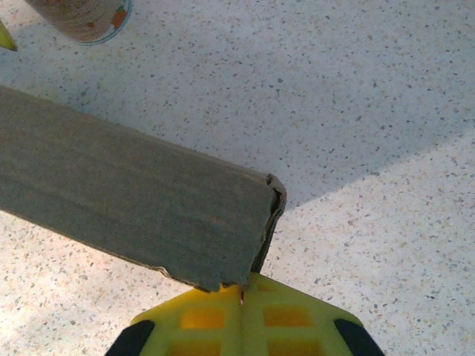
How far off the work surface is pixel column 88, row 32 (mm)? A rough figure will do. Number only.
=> 16
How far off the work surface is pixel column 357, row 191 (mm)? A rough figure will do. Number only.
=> 0
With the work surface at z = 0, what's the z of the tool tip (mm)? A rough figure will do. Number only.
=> 140
